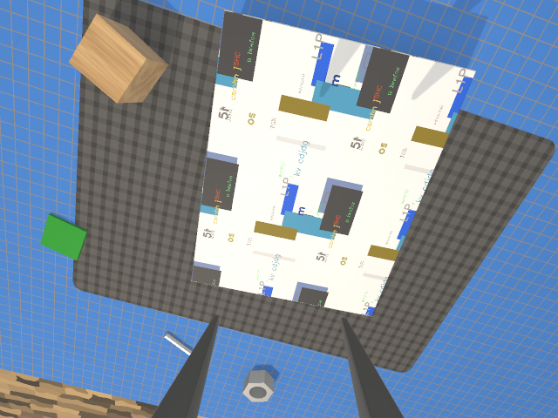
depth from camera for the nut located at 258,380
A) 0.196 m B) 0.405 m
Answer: B) 0.405 m
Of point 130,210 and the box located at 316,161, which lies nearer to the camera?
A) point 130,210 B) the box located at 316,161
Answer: B) the box located at 316,161
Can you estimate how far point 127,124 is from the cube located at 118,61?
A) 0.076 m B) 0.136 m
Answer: A) 0.076 m
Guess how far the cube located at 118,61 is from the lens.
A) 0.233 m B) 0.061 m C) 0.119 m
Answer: A) 0.233 m
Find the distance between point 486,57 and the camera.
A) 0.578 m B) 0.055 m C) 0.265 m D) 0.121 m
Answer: C) 0.265 m
